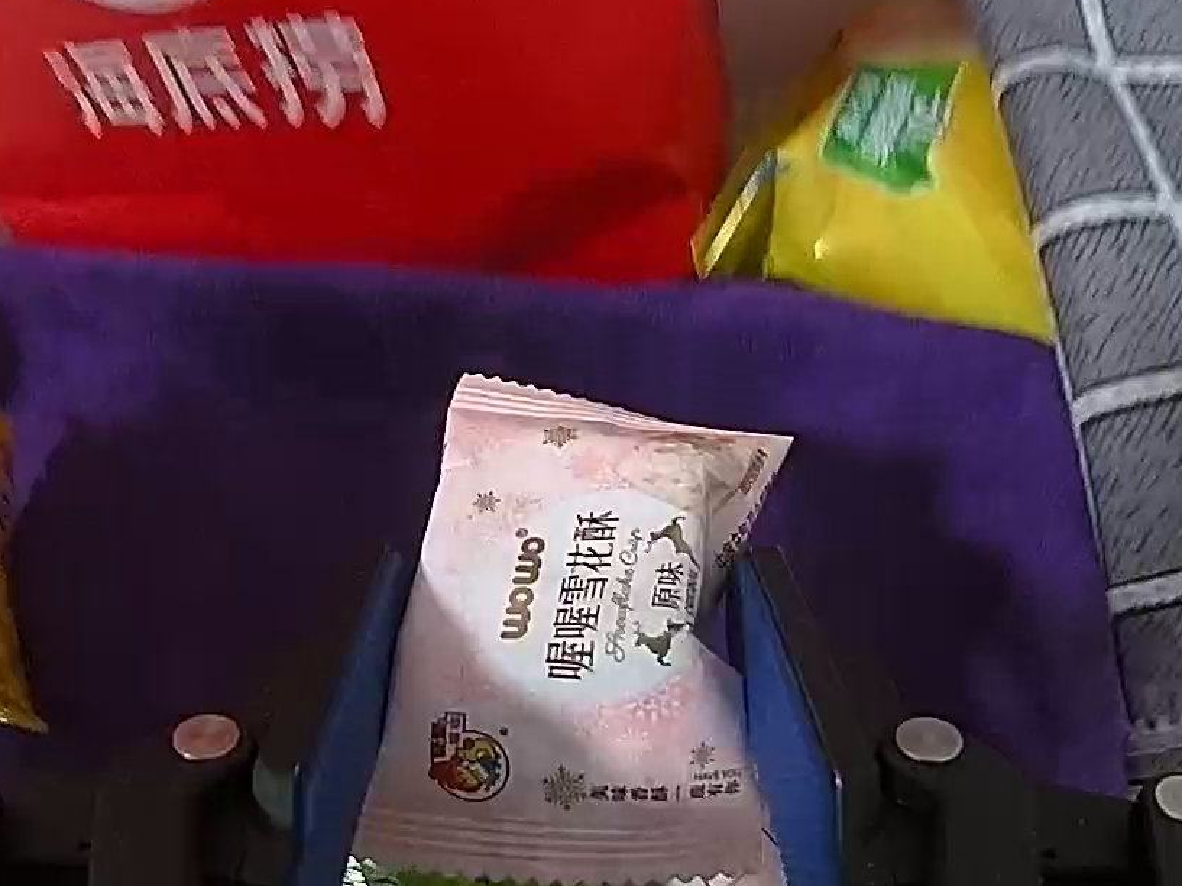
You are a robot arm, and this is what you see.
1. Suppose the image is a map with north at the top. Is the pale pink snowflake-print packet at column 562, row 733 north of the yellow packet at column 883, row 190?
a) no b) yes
a
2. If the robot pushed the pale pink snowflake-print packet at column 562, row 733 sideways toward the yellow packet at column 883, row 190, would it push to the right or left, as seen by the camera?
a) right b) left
a
